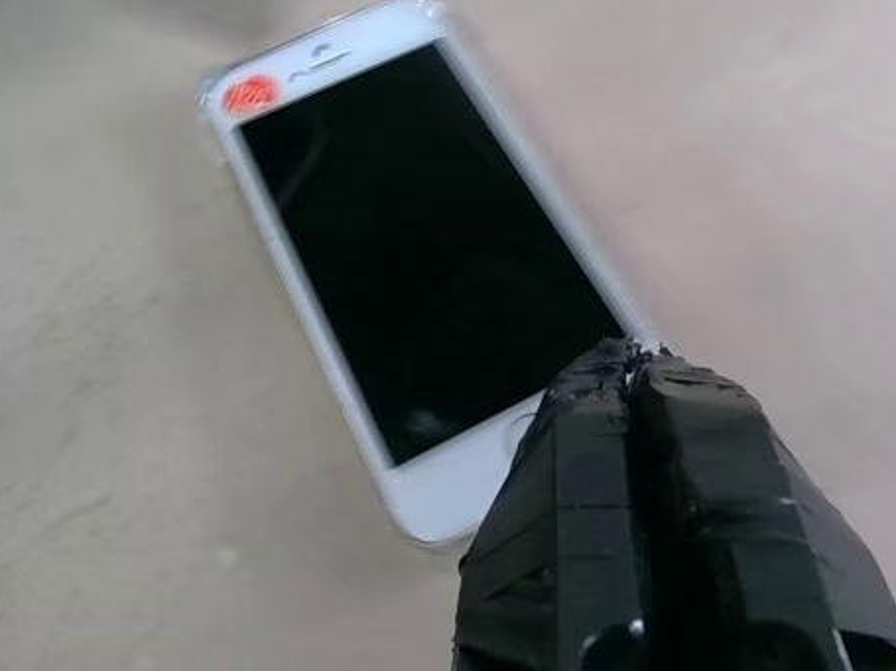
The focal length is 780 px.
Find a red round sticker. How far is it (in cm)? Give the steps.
Pixel: (253, 93)
Endpoints: (224, 103), (276, 86)
Size in the image = √((276 − 224)² + (103 − 86)²) = 55 px
Physical size ≈ 1.2 cm
Distance from the camera = focal length × physical size / size in the image = 780 × 1.2 / 55 = 17.0 cm
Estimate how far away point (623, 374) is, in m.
0.088
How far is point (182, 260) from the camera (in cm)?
15.4
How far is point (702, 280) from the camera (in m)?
0.144
